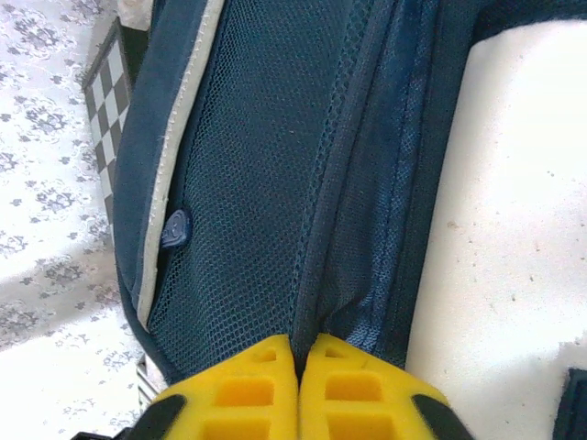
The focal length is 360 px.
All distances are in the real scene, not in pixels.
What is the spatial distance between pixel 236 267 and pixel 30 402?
0.639 m

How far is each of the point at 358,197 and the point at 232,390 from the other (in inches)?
2.08

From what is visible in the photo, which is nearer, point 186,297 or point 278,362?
point 278,362

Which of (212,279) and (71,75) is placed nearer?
(212,279)

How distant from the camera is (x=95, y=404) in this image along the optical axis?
0.609 meters

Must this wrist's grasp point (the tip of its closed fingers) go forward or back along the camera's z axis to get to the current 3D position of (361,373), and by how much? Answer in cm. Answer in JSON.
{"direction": "back", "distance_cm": 2.2}

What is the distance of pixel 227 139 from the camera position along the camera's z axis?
11.6 cm

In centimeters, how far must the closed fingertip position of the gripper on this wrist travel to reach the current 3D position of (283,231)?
3.3

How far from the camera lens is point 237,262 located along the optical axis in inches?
4.23

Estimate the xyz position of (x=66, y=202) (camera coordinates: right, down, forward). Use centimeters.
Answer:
(-34.9, -2.8, 54.3)

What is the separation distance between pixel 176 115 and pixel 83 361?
0.617 meters

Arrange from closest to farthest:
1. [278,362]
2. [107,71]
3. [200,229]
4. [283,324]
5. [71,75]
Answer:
[278,362]
[283,324]
[200,229]
[107,71]
[71,75]

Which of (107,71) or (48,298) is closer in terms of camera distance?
(107,71)

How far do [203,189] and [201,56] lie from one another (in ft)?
0.150

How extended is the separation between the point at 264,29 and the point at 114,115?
16.74 inches

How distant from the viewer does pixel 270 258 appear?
101 millimetres

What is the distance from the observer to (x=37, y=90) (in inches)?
19.70

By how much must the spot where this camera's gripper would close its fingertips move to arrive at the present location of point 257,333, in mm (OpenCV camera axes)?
(-12, -3, 8)

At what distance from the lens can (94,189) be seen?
0.568 meters

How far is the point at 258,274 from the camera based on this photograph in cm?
10.3

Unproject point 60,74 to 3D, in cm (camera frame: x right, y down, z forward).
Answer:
(-34.1, -21.3, 51.8)

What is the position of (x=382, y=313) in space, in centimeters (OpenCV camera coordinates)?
(2.5, 2.7, 10.2)

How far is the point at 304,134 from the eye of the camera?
9.7 centimetres

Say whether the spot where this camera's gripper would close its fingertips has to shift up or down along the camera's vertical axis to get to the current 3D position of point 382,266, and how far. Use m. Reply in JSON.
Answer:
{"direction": "up", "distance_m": 0.023}

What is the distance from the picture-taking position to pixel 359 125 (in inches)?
3.30

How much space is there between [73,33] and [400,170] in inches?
24.07

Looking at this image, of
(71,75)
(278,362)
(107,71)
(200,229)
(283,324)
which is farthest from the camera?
(71,75)
